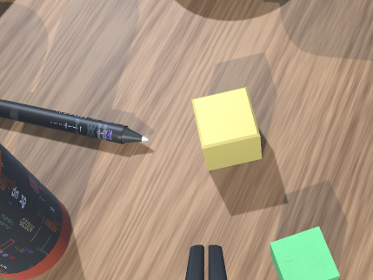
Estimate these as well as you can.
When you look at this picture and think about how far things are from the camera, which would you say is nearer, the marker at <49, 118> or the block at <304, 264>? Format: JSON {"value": "block"}
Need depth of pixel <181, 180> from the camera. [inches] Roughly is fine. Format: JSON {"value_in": 13}
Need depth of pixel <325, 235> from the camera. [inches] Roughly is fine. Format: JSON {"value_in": 12}
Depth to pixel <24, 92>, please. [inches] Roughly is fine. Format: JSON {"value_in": 14}
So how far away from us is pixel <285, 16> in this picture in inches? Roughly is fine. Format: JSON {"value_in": 14}
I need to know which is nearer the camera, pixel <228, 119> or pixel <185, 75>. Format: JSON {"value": "pixel <228, 119>"}
